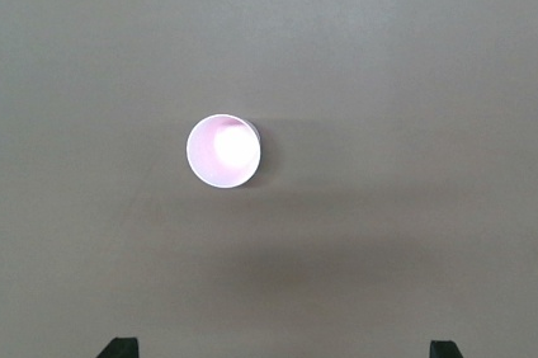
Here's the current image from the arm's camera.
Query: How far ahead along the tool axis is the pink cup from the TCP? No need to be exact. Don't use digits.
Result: Forty-two centimetres
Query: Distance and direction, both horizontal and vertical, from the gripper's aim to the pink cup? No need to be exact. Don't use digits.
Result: Left: ten centimetres, up: five centimetres
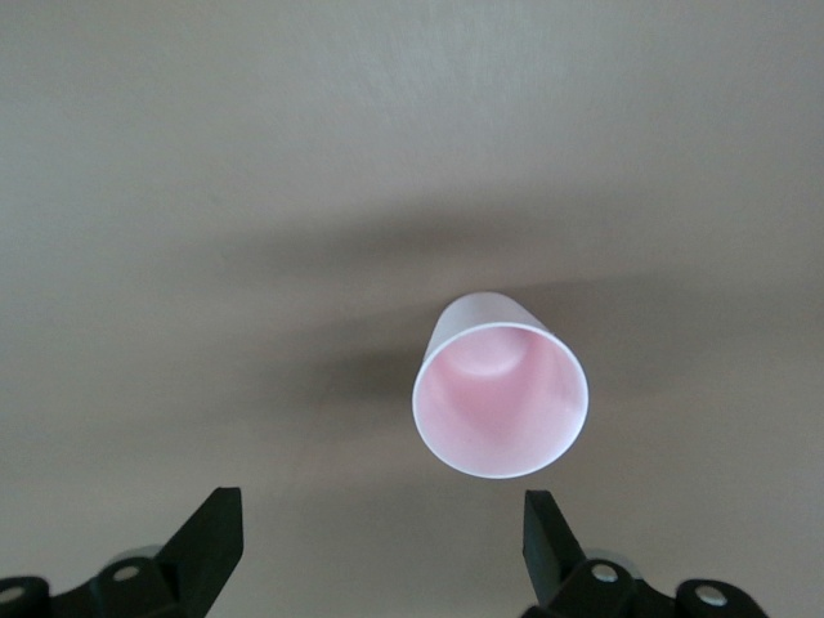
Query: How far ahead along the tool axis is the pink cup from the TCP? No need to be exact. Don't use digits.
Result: Thirteen centimetres
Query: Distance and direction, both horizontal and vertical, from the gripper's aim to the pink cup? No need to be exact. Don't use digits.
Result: Right: six centimetres, up: one centimetre
